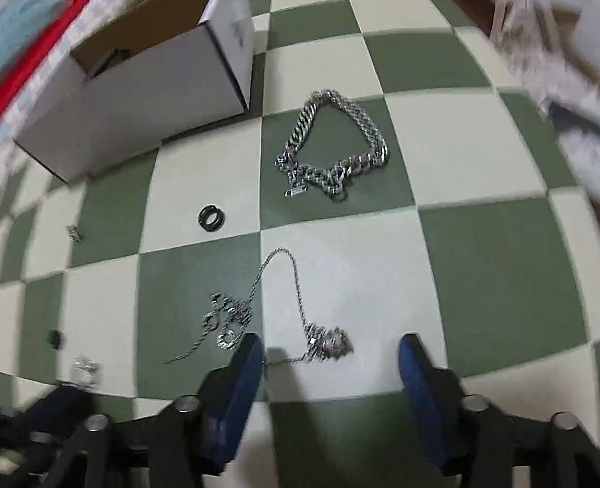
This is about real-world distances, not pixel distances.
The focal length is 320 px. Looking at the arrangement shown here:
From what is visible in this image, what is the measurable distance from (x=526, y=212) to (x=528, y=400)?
86 millimetres

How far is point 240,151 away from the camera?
0.571 ft

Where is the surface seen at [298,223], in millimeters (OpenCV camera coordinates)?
(-1, -9, 148)

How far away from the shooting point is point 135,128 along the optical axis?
180 millimetres

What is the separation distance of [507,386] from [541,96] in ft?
1.844

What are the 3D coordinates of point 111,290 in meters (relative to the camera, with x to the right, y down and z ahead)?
(-0.108, 0.025, 0.159)

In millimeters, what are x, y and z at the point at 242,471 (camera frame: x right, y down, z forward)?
(-27, 95, 109)

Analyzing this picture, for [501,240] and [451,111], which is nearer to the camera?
[501,240]

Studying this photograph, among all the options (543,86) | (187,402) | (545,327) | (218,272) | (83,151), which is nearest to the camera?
(187,402)

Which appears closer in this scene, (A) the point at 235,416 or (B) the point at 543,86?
(A) the point at 235,416

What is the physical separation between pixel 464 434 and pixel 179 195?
0.172 meters

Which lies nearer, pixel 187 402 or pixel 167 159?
pixel 187 402

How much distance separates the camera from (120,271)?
16.2cm

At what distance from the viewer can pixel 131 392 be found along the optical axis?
134mm

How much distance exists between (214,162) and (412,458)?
0.175 metres

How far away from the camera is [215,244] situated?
0.504 ft

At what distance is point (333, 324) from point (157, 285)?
91mm

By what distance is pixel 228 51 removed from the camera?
0.151 m

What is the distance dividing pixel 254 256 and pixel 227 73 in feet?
0.336

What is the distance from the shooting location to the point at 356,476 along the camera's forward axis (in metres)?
0.100

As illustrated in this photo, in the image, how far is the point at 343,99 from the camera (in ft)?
0.561

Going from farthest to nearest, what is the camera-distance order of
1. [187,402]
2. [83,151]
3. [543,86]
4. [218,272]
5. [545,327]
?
[543,86]
[83,151]
[218,272]
[545,327]
[187,402]

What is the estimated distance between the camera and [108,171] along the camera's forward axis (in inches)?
7.89
